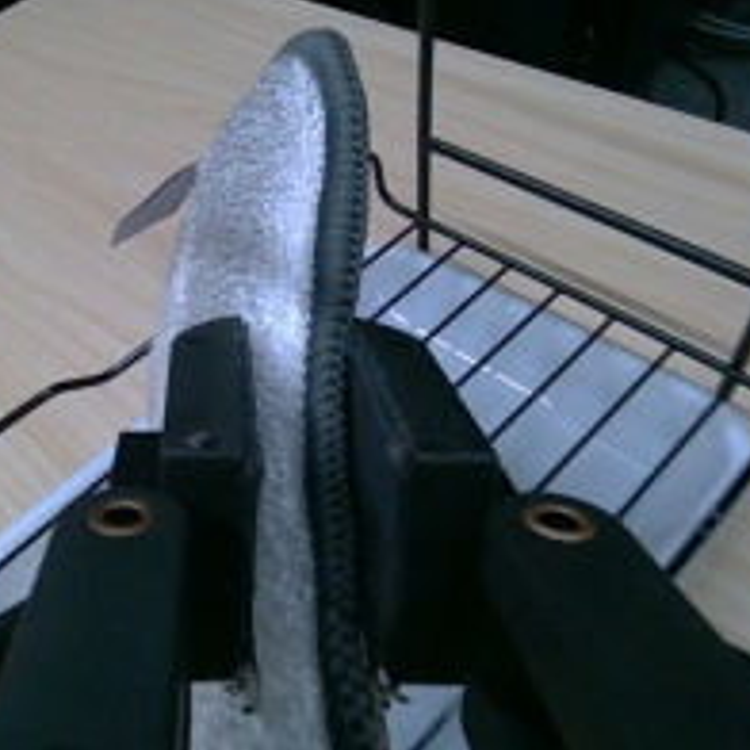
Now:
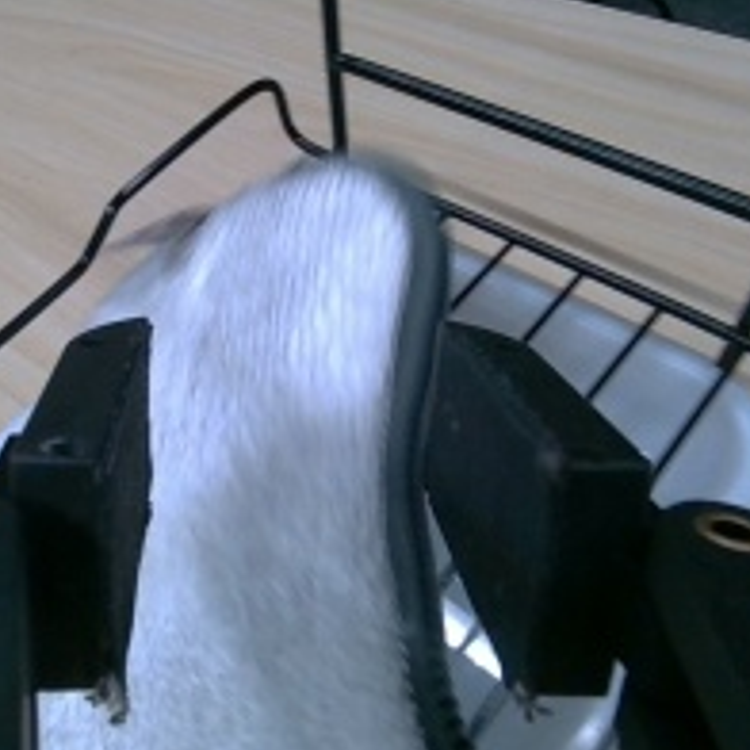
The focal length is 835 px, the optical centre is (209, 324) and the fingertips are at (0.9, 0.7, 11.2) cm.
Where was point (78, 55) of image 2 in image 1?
[191, 116]
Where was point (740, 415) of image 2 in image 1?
[731, 433]
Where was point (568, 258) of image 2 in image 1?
[603, 305]
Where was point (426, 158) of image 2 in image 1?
[490, 221]
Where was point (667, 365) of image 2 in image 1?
[676, 391]
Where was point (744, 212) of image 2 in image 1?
[733, 275]
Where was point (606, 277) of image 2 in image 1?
[631, 321]
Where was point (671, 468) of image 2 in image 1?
[669, 471]
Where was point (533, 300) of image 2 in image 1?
[572, 337]
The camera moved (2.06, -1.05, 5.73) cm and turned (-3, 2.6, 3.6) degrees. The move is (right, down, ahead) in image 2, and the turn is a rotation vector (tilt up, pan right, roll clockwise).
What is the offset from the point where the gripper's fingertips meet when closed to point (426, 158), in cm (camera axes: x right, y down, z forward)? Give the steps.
Same point in image 1: (490, 221)
Lens distortion: small, but there's too little parallax to triangulate reliably
Depth ≈ 26.2 cm
Right of the camera = (x − centre x) × depth ÷ focal length = (426 − 209) × 26.2 ÷ 835 = 6.8 cm
Down from the camera = (y − centre y) × depth ÷ focal length = (158 − 324) × 26.2 ÷ 835 = -5.2 cm
From the fingertips = (right, down, depth) − fingertips = (6.8, -5.2, 26.2) − (0.9, 0.7, 11.2) = (5.9, -5.9, 15.0) cm
Would the fingertips close on that exact spot? no
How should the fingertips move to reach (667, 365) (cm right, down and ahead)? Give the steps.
Same point in image 1: (676, 391)
Lens distortion: small
With the camera's turn undone = (676, 391) rotated by (3, -2.6, -3.6) degrees = (628, 319)
Shift in y = 319 − 365 = -46 px
Pixels from centre = 319 − 324 = -5 px
Depth = (focal length × move down − pixels from centre × move ahead) ÷ shift = (835 × (-1.05) − (-5) × 5.73) ÷ (-46) = (-876.75 − (-28.65)) ÷ (-46) = -848.1 ÷ (-46) = 18.4 cm
Right of the camera = (x − centre x) × depth ÷ focal length = (667 − 209) × 18.4 ÷ 835 = 10.1 cm
Down from the camera = (y − centre y) × depth ÷ focal length = (365 − 324) × 18.4 ÷ 835 = 0.9 cm
From the fingertips = (right, down, depth) − fingertips = (10.1, 0.9, 18.4) − (0.9, 0.7, 11.2) = (9.2, 0.2, 7.2) cm
Would the fingertips close on that exact spot? no
